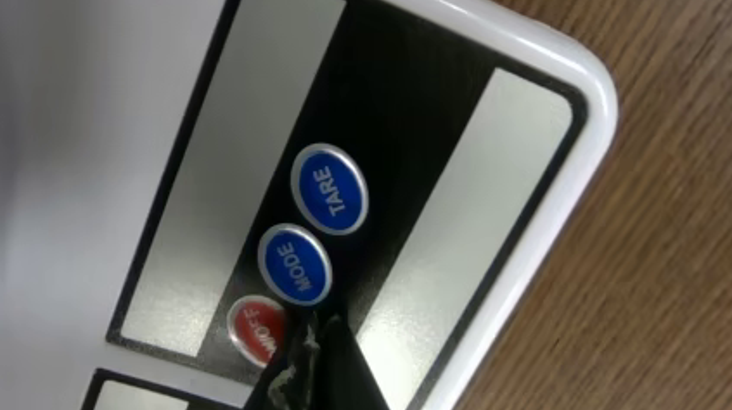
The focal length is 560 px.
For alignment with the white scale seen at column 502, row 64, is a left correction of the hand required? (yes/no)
no
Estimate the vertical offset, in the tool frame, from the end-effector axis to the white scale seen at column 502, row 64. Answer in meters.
up: 0.048 m
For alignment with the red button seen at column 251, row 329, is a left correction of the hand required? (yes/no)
yes
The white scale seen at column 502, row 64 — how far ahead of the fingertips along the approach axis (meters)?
0.008 m
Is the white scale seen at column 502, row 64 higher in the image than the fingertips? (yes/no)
yes
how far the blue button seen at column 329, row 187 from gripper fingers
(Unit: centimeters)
3.0 cm
